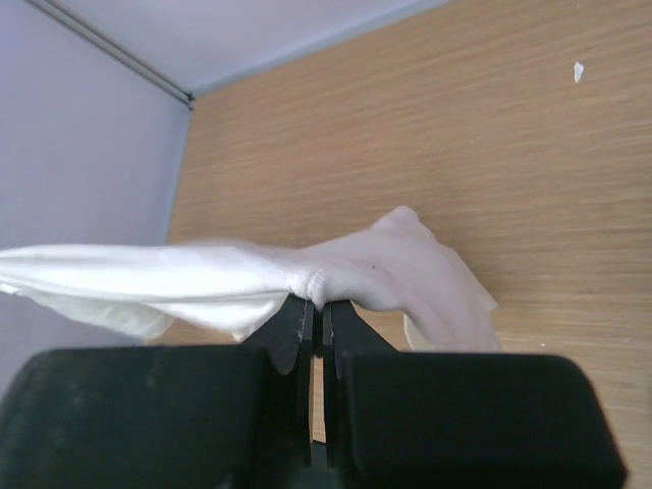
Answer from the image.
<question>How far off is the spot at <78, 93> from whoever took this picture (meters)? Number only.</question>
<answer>0.829</answer>
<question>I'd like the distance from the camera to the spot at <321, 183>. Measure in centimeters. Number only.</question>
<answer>69.5</answer>
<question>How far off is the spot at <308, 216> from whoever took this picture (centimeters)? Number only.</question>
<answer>69.3</answer>
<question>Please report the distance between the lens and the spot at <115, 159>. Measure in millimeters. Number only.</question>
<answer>889</answer>
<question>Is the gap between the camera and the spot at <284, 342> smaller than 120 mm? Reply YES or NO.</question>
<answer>YES</answer>
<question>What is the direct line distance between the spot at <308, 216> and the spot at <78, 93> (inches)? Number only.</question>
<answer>22.6</answer>
